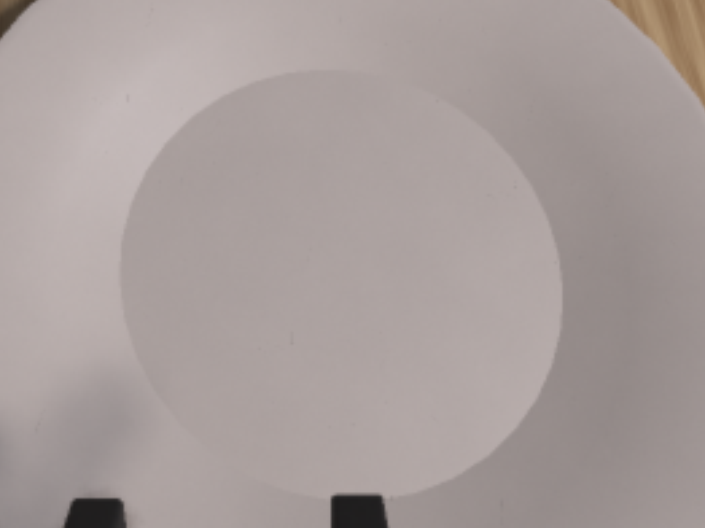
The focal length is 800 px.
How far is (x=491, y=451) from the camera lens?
0.632ft

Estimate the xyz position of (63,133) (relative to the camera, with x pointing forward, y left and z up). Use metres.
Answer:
(0.185, 0.070, 0.031)

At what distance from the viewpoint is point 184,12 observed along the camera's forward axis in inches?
7.92

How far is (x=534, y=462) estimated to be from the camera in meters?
0.191

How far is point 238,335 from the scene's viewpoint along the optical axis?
18.9 centimetres

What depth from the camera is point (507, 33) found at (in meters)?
0.218

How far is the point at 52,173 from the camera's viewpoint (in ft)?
0.600

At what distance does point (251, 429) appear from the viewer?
7.20 inches

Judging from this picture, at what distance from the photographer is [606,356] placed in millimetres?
201

